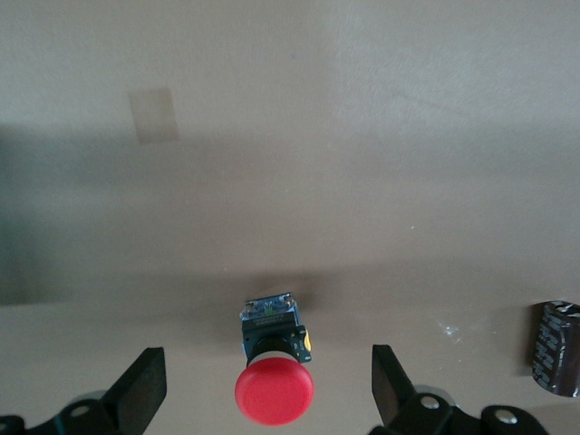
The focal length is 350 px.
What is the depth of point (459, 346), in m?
0.260
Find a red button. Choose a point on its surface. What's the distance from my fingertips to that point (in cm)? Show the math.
Where the fingertips would meet: pixel (270, 354), depth ≈ 16.4 cm
Red button: pixel (275, 389), depth ≈ 16.7 cm
Ahead = object depth − fingertip depth = 16.7 − 16.4 = 0.3 cm
Right of the fingertips ≈ 0.2 cm
Down from the fingertips ≈ 1.8 cm
Total distance = √(ahead² + right² + down²) = √(0.3² + 0.2² + 1.8²) = 1.8 cm
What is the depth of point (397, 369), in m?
0.126
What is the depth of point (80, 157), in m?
0.202
